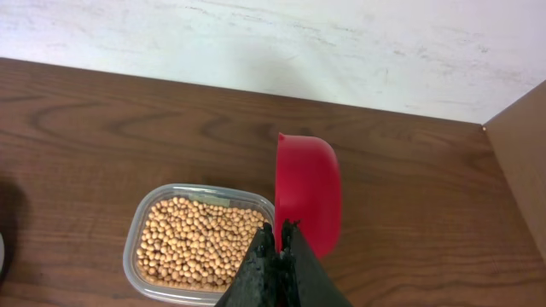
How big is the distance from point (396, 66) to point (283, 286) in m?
0.48

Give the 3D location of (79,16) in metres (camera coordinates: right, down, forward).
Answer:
(-0.258, -0.184, 0.371)

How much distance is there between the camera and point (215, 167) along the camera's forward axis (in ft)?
1.36

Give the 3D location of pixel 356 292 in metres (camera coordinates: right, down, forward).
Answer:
(0.116, 0.190, 0.373)

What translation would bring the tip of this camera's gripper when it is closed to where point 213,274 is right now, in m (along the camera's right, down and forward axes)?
(-0.061, 0.097, 0.202)

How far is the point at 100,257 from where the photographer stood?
32.6 cm

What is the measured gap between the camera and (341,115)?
1.738 feet

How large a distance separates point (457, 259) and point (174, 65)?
1.809ft

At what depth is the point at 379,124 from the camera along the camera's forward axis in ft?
1.78

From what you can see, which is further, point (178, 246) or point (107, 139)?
point (107, 139)

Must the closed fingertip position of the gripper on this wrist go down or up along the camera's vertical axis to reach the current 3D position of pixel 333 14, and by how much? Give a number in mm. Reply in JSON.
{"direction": "up", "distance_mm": 226}

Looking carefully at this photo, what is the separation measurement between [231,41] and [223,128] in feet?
0.44

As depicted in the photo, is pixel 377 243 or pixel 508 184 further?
pixel 508 184

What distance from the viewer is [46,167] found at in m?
0.36

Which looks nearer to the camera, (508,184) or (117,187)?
(117,187)

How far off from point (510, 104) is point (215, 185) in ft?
1.98

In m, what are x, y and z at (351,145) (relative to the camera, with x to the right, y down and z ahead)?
(0.147, -0.012, 0.500)

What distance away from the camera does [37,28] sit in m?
0.39

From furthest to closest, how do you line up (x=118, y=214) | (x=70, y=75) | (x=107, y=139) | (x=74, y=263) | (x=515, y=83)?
(x=515, y=83), (x=70, y=75), (x=107, y=139), (x=118, y=214), (x=74, y=263)

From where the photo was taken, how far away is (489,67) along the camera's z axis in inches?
18.70

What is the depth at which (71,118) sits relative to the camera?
405 millimetres

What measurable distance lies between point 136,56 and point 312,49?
0.28m

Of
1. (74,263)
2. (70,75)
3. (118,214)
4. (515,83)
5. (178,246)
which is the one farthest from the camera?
(515,83)

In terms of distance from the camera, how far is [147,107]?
1.445ft

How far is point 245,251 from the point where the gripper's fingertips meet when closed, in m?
0.24

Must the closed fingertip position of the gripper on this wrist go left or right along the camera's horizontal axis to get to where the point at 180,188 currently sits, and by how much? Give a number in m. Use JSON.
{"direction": "left", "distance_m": 0.102}

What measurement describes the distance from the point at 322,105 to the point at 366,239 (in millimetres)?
253
